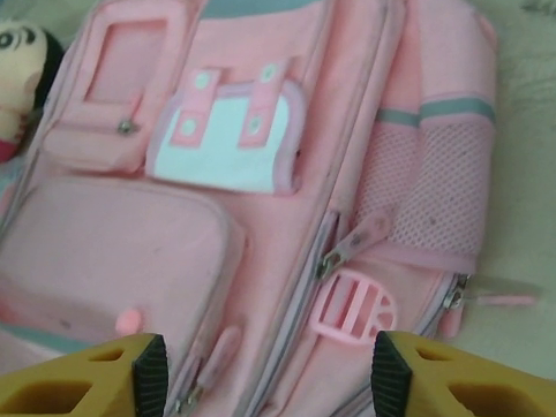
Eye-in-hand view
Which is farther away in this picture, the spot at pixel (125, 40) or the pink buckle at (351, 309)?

the spot at pixel (125, 40)

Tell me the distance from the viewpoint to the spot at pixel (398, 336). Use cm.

8.9 centimetres

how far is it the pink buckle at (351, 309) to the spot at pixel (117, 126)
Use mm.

226 millimetres

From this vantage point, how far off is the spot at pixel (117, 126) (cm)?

33.8 centimetres

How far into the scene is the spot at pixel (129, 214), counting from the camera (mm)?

283 millimetres

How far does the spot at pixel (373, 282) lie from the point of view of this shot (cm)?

21.6 centimetres

